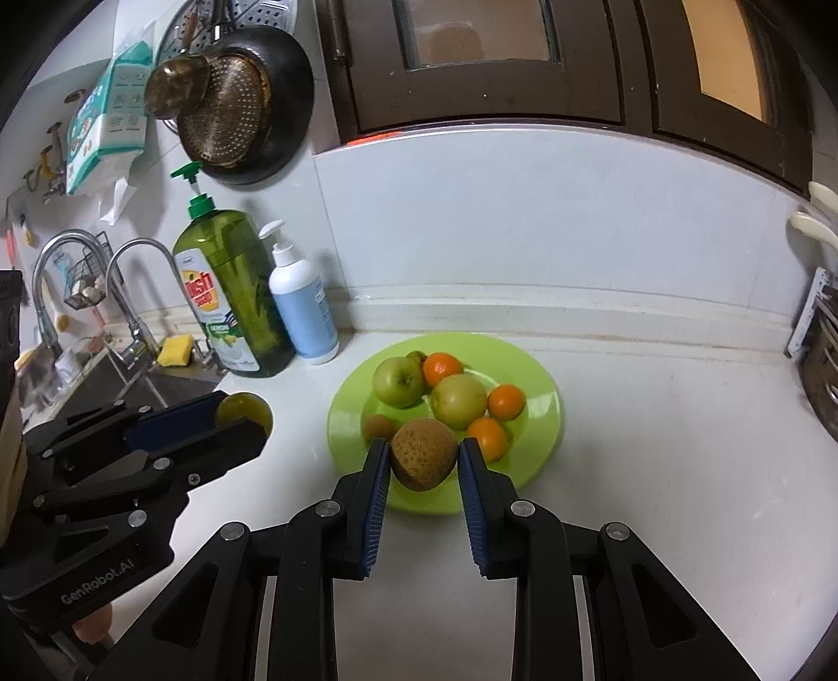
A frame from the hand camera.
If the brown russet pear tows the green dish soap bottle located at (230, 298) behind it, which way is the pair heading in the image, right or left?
right
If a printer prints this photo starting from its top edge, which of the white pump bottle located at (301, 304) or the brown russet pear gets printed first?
the white pump bottle
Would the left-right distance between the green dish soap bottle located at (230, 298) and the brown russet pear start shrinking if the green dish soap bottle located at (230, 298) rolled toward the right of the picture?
yes
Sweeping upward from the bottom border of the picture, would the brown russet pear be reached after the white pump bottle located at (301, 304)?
no
